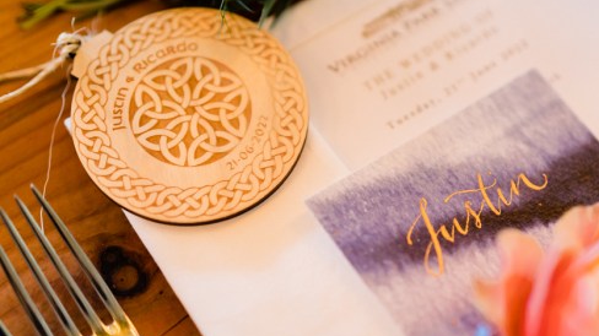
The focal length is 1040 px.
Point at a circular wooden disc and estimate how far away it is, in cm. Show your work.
Location: (189, 117)
Edge pixels: (74, 129), (305, 102)
Apparent span = √((305 - 74)² + (129 - 102)²) = 233 px
True span ≈ 7.5 cm
Depth = focal length · true span / apparent span = 1040 · 7.5 / 233 = 33.5 cm
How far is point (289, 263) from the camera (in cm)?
32.6
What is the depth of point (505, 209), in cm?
33.4
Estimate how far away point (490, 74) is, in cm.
35.8
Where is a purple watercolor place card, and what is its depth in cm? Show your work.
Location: (468, 204)
Edge pixels: (360, 272), (586, 128)
Apparent span = √((586 - 360)² + (272 - 128)²) = 268 px
True span ≈ 8.7 cm
Depth = focal length · true span / apparent span = 1040 · 8.7 / 268 = 33.8 cm
